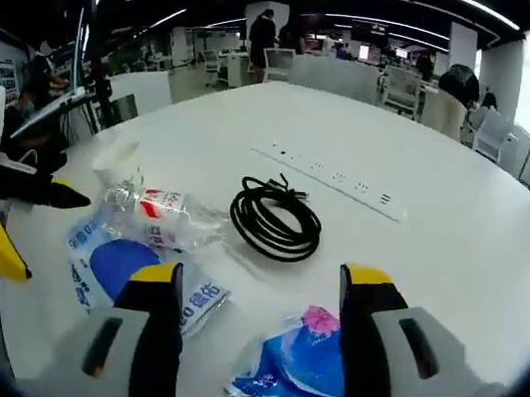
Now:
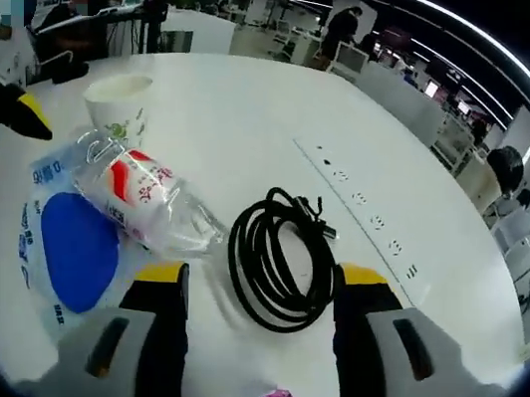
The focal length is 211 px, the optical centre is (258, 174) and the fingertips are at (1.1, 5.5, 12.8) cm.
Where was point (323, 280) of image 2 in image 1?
[308, 220]
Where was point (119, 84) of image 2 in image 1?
[116, 151]
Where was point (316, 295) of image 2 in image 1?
[308, 230]
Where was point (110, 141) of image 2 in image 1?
[126, 192]
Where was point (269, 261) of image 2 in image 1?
[263, 221]
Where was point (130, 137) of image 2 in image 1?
[137, 188]
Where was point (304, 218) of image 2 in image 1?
[277, 192]
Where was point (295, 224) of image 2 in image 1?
[272, 198]
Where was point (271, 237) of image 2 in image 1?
[257, 205]
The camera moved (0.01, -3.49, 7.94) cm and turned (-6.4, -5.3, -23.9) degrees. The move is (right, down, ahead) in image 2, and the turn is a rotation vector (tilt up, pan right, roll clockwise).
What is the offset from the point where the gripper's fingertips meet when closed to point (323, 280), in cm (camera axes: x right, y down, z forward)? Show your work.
Same point in image 1: (308, 220)
Lens distortion: too large to triangulate
Estimated depth ≈ 14.9 cm
Right of the camera ≈ 5.2 cm
Down from the camera ≈ 8.6 cm
Offset = (right, down, depth) - fingertips = (5.2, 8.6, 14.9) - (1.1, 5.5, 12.8) = (4.1, 3.1, 2.1) cm
Between the fingers? no
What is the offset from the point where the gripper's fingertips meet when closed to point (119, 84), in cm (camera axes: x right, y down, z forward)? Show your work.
Same point in image 1: (116, 151)
Lens distortion: too large to triangulate
Estimated depth ≈ 17.4 cm
Right of the camera ≈ -15.0 cm
Down from the camera ≈ -9.7 cm
Offset = (right, down, depth) - fingertips = (-15.0, -9.7, 17.4) - (1.1, 5.5, 12.8) = (-16.1, -15.2, 4.6) cm
Between the fingers? no
